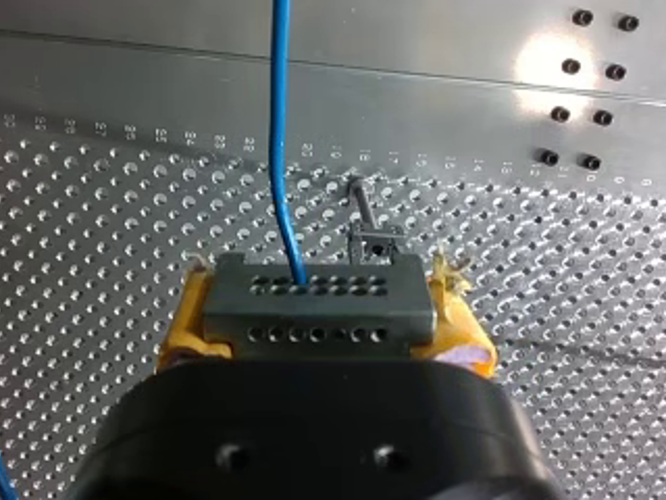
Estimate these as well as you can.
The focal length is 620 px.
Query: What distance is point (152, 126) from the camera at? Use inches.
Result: 16.5 inches
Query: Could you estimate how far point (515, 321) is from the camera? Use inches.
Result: 19.0 inches
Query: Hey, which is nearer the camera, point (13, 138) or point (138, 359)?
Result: point (13, 138)
